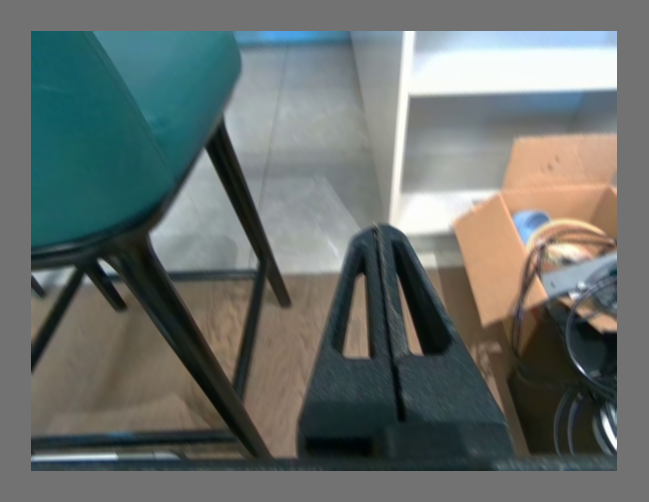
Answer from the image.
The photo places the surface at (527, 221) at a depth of 83.1 cm.
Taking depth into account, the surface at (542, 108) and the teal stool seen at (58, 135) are 118.3 cm apart.
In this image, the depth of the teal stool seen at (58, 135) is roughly 25.3 cm.
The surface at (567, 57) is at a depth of 76.5 cm.
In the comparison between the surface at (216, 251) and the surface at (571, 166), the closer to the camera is the surface at (571, 166).
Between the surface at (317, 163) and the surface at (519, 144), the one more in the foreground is the surface at (519, 144).
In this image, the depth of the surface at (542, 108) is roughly 107.1 cm.
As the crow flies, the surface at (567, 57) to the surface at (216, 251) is 94.8 cm.
